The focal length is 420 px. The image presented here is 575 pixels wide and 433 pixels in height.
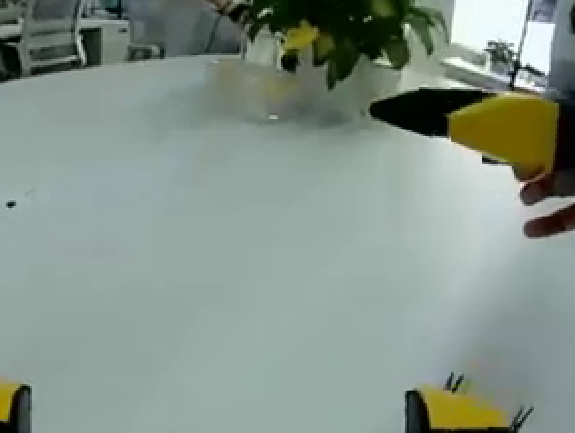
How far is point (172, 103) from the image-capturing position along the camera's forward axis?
2.311 ft

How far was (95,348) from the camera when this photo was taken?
222 mm

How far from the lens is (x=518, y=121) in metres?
0.142

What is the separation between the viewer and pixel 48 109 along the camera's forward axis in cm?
60.7

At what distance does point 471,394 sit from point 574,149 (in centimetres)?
16.6

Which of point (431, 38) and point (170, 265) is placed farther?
point (431, 38)

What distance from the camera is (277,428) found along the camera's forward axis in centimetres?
20.0

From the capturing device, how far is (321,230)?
0.391m

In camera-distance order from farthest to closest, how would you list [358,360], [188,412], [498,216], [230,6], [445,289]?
[230,6] → [498,216] → [445,289] → [358,360] → [188,412]

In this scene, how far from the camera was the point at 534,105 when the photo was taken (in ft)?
0.456

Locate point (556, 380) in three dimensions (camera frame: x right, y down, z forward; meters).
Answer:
(0.205, 0.121, 0.247)

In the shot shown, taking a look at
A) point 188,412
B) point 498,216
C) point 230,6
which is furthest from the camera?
point 230,6

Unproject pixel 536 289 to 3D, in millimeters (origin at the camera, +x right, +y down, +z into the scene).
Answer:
(244, 71, 350)

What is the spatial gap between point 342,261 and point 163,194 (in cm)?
18.9

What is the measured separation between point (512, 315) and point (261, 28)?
0.627 m

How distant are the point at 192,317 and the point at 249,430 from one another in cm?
9.2

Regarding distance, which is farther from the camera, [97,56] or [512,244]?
[97,56]

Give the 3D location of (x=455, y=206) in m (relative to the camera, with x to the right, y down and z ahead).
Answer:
(0.209, -0.010, 0.488)

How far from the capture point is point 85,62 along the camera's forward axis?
2765mm

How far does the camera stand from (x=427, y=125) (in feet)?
0.683

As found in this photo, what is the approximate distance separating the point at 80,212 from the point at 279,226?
0.186m

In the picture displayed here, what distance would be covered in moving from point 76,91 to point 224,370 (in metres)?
0.709

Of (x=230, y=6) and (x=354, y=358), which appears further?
(x=230, y=6)
